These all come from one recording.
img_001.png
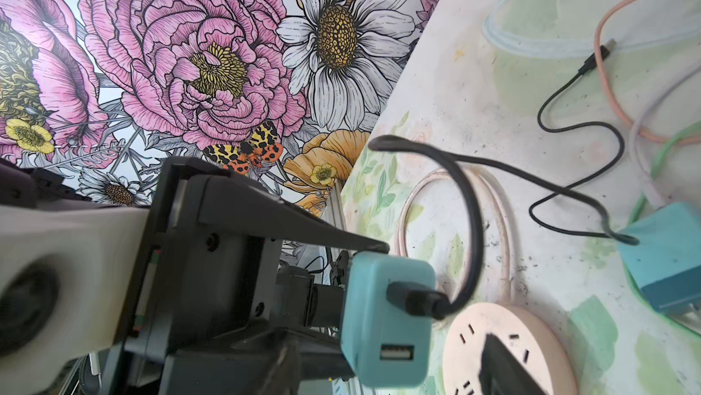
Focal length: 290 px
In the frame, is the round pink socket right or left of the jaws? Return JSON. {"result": "right"}
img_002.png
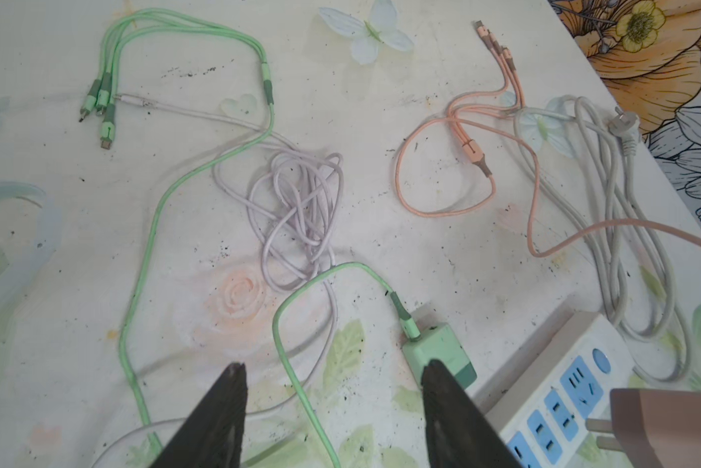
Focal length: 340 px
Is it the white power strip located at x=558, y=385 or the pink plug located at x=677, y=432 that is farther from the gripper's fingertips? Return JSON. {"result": "white power strip"}
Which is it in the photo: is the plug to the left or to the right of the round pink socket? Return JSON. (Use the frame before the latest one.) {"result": "left"}
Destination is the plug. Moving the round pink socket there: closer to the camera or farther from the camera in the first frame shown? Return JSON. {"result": "closer"}
